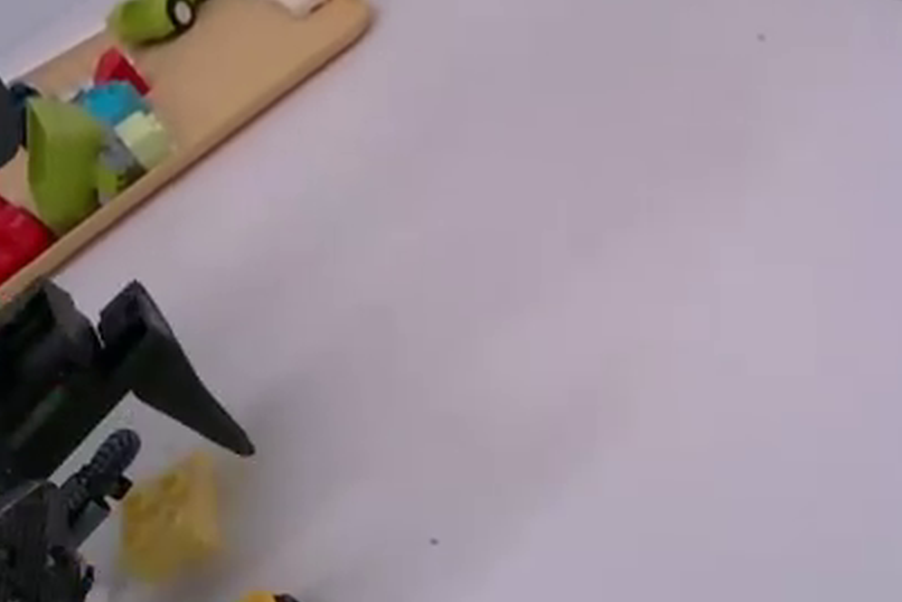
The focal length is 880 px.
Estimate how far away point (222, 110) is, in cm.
58.3
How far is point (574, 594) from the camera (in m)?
0.289
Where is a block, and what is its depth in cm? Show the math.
Location: (173, 520)
Edge pixels: (171, 466), (171, 582)
Apparent size = 582 − 466 = 116 px
Real size ≈ 4.5 cm
Depth = focal length × real size / apparent size = 880 × 4.5 / 116 = 34.1 cm
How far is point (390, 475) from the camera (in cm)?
34.6
